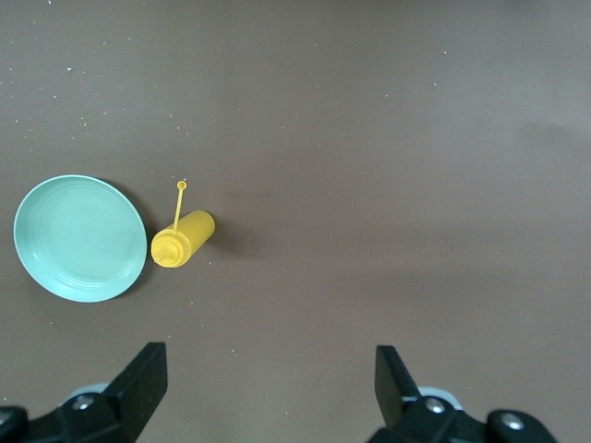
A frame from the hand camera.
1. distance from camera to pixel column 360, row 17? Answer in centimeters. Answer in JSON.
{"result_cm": 50.6}
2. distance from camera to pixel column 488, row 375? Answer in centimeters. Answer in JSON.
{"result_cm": 61.9}
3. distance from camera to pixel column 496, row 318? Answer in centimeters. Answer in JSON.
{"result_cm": 59.8}
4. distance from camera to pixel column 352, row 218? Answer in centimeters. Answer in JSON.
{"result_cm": 56.0}
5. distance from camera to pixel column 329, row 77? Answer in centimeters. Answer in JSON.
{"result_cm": 52.0}
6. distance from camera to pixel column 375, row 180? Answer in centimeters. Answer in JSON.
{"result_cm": 54.9}
